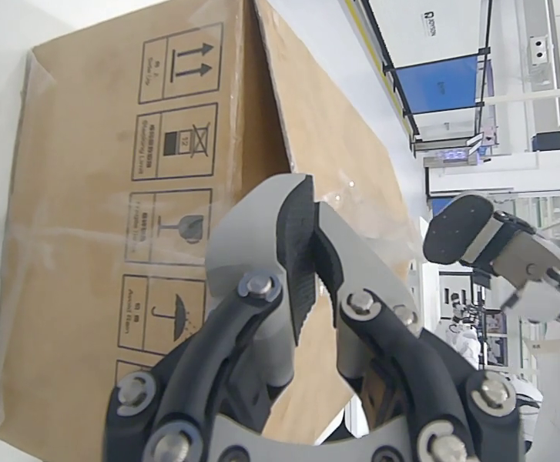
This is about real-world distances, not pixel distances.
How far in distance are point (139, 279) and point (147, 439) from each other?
0.367ft

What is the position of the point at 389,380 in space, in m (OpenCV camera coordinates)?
(0.023, 0.031, 0.076)

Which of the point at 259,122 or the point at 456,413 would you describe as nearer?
the point at 456,413

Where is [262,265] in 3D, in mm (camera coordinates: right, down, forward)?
(-4, 9, 100)

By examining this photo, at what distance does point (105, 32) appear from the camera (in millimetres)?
198

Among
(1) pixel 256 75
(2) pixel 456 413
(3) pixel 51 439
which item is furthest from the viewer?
(3) pixel 51 439

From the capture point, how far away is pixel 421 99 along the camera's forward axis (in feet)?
14.45

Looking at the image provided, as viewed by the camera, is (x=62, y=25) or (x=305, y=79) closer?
(x=305, y=79)

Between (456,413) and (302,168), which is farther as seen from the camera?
(302,168)

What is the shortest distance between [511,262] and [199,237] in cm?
22.4

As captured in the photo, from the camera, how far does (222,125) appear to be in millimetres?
158

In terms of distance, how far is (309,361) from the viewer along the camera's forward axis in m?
0.21

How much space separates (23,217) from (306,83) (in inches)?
7.02

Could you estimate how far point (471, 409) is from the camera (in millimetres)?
66

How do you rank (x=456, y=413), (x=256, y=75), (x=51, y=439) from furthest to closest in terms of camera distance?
1. (x=51, y=439)
2. (x=256, y=75)
3. (x=456, y=413)

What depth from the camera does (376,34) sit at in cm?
328.0

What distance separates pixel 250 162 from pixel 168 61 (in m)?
0.07

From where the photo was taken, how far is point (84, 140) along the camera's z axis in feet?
0.65

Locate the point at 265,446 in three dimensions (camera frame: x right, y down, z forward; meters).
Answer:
(-0.002, 0.036, 0.064)

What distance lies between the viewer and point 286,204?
11.2 centimetres

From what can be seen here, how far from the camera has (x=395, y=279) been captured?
0.323 feet

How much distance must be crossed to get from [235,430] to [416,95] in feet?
16.00

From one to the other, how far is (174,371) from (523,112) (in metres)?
6.97
